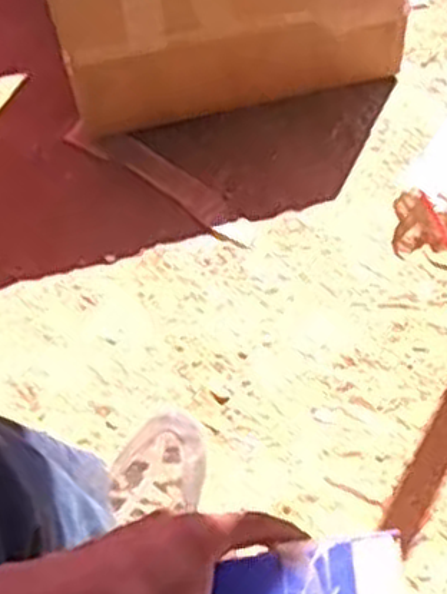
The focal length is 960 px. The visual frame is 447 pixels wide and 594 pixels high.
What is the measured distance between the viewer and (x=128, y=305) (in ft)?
3.61

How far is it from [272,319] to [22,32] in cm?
56.9

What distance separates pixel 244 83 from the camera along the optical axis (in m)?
1.19

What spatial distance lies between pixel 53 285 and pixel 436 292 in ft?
1.44

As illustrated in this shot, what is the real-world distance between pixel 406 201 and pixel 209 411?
0.34m

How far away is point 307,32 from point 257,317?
35.2 cm

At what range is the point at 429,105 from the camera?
3.952ft

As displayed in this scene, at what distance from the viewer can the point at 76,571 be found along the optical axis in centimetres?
48.8

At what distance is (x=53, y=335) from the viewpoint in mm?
1097

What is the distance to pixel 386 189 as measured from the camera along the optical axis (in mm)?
1144

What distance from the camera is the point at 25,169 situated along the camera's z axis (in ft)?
3.96

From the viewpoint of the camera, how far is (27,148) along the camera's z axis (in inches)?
48.24

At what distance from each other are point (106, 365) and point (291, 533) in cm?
53.7

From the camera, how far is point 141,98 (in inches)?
46.18

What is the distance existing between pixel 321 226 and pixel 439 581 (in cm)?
42.1

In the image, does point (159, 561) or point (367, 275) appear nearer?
point (159, 561)

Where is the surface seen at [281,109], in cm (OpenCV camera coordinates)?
(7.4, -23.8, 121.1)

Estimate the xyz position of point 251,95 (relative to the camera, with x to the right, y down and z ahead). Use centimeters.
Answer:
(3.5, -25.4, 120.1)

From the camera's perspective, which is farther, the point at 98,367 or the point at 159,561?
the point at 98,367

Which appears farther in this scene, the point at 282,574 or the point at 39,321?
the point at 39,321

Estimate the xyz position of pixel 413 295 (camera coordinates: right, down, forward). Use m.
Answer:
(0.214, -0.002, 1.069)
